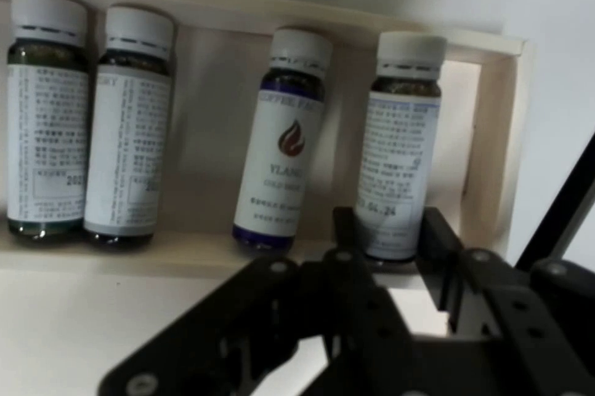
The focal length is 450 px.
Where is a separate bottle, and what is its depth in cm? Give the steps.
Position in the image: (135, 82)
Edges: (118, 247), (141, 10)
Apparent size = √((141 − 118)² + (247 − 10)²) = 238 px
Real size ≈ 7.8 cm
Distance from the camera = focal length × real size ÷ apparent size = 450 × 7.8 ÷ 238 = 14.7 cm
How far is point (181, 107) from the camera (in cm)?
16.7
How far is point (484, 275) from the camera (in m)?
0.118
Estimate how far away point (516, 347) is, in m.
0.084
